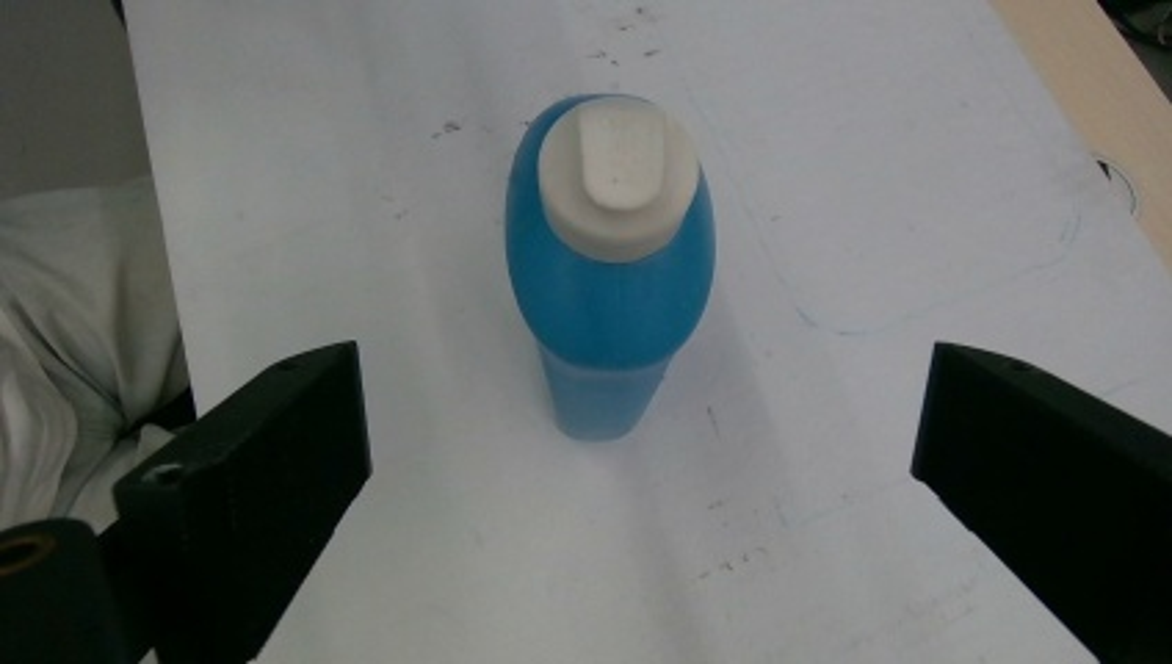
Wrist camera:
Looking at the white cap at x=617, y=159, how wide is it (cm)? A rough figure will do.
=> About 3 centimetres
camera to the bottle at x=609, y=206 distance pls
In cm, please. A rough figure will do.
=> About 11 centimetres
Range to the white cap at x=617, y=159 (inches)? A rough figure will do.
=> About 4 inches
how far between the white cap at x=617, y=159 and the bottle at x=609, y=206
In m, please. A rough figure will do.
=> About 0.01 metres
